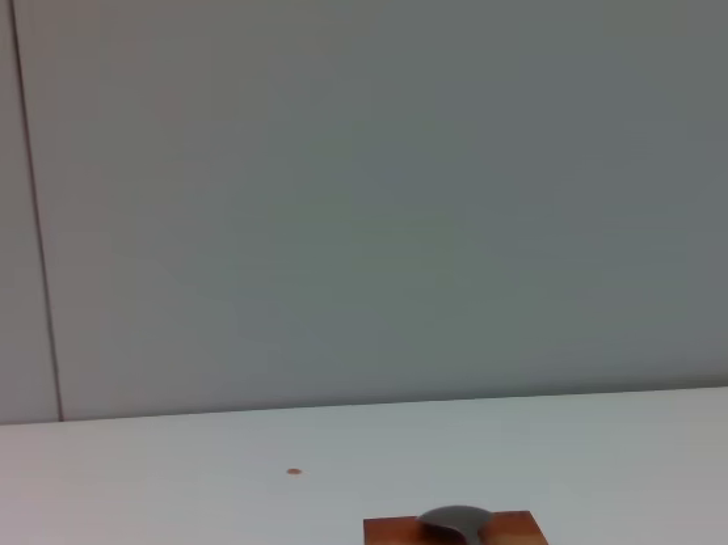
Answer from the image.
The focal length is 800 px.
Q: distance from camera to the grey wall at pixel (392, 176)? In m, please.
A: 0.438 meters
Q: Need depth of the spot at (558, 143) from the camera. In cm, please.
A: 43.9 centimeters
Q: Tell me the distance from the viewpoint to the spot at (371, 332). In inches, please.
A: 18.0 inches
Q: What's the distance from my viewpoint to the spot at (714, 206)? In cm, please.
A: 45.2 centimeters
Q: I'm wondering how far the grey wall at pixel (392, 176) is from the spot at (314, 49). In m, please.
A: 0.079 meters
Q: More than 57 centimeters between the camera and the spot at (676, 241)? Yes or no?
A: No
